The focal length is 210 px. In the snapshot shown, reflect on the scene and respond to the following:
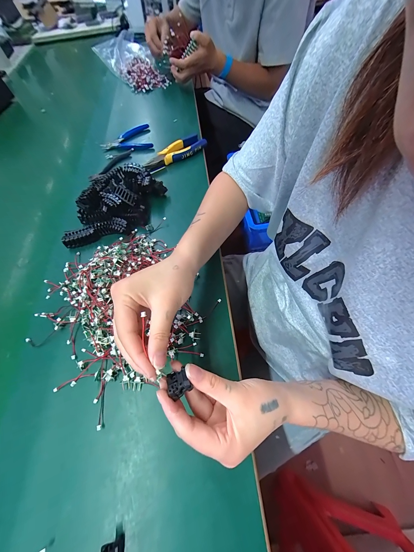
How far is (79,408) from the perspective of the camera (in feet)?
0.843

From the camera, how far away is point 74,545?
0.202m

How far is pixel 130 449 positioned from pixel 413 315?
310 mm

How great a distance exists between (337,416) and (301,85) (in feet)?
1.131

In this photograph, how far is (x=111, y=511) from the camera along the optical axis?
0.695 feet

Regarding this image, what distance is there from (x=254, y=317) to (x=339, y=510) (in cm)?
69.3

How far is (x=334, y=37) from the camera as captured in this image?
0.530ft

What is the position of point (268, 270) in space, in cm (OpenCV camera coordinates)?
(12.8, -1.1, 43.1)

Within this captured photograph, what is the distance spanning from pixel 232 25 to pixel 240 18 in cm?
3.5

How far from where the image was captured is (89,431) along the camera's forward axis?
246 millimetres

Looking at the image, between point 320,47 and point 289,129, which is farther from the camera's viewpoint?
point 289,129

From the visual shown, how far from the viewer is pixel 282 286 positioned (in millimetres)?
361

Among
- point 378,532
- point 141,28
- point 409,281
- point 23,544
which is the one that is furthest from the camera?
point 141,28

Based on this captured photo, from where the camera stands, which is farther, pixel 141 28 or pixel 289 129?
pixel 141 28

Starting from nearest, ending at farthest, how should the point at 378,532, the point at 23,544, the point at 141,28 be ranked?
the point at 23,544
the point at 378,532
the point at 141,28

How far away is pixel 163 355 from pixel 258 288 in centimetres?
29.9

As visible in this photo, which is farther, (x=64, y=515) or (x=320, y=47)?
(x=64, y=515)

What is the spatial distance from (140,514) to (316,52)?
1.518ft

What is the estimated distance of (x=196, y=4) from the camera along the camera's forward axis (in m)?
0.712

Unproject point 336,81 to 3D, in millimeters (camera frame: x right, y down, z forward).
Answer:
(106, -159, 171)

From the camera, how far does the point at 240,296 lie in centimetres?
48.6

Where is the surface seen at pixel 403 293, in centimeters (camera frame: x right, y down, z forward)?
(16.2, 1.5, 17.2)

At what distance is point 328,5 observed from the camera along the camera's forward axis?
173 mm
